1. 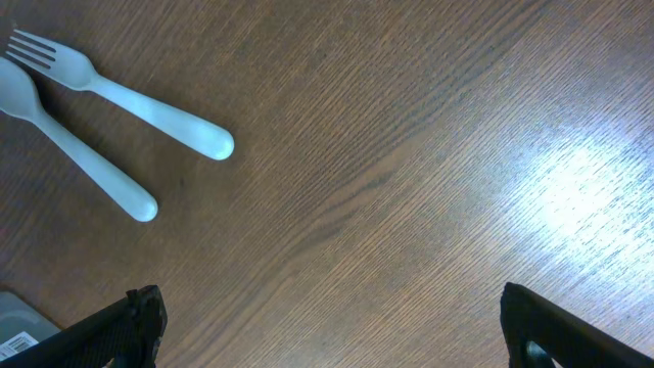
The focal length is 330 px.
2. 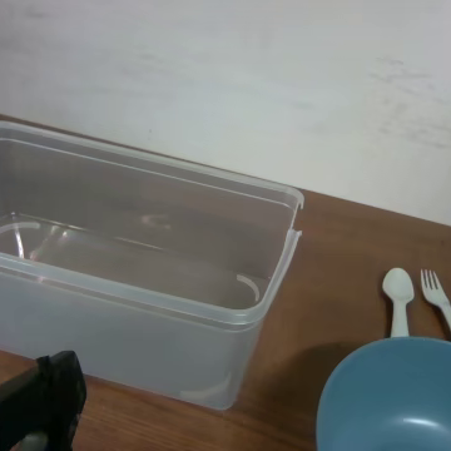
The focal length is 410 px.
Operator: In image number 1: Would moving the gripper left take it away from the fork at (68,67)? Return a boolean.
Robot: False
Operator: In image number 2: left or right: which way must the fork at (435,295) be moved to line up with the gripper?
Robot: Left
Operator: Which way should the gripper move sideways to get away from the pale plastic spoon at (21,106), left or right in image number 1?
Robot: Right
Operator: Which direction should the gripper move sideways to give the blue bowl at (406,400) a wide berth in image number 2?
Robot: Left
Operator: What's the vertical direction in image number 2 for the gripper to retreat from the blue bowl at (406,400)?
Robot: Up
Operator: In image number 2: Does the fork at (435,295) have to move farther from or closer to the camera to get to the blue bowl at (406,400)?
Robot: Closer
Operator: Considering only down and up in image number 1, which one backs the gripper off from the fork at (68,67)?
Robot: Down
